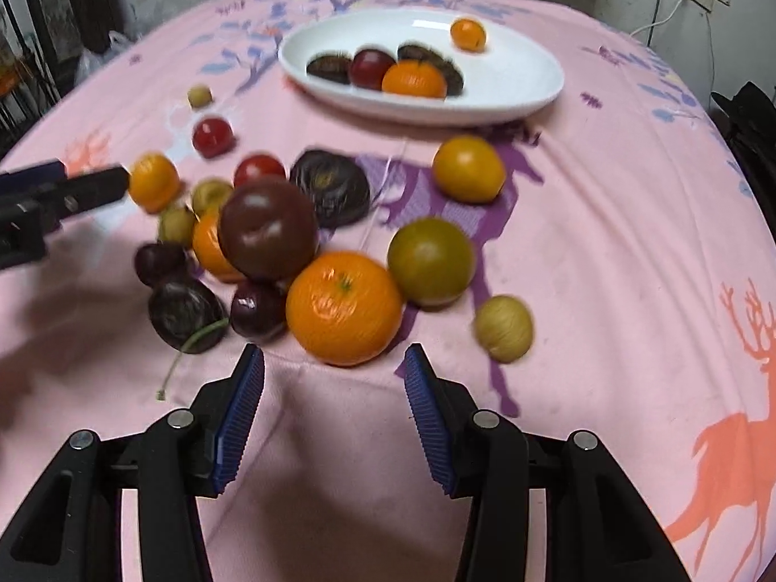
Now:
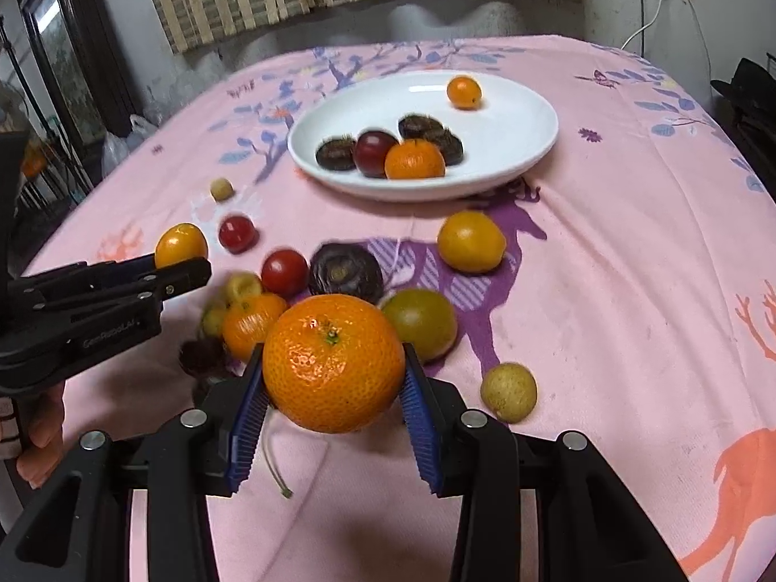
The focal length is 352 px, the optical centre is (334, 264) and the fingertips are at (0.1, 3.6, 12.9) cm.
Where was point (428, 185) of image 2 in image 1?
[428, 106]
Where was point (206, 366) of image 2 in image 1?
[166, 272]
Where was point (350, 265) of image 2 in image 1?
[337, 173]
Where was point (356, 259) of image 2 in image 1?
[343, 167]
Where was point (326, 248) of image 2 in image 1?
[311, 154]
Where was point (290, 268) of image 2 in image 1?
[266, 174]
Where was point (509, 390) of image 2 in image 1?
[508, 323]
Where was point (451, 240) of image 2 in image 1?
[449, 163]
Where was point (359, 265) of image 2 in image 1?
[347, 174]
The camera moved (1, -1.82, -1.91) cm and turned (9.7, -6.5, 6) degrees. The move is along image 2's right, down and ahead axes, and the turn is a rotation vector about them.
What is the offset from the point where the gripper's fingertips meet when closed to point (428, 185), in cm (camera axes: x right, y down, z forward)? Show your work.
Match in image 1: (428, 106)
Lens distortion: too large to triangulate
Depth ≈ 21.3 cm
Right of the camera ≈ 5.9 cm
Down from the camera ≈ -5.0 cm
From the fingertips = (right, down, depth) - fingertips = (5.9, -5.0, 21.3) - (0.1, 3.6, 12.9) = (5.8, -8.6, 8.4) cm
Between the fingers? no
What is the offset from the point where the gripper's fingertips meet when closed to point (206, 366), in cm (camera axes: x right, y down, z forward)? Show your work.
Match in image 1: (166, 272)
Lens distortion: too large to triangulate
Depth ≈ 18.7 cm
Right of the camera ≈ -7.4 cm
Down from the camera ≈ 5.9 cm
From the fingertips = (right, down, depth) - fingertips = (-7.4, 5.9, 18.7) - (0.1, 3.6, 12.9) = (-7.5, 2.3, 5.8) cm
Between the fingers? no
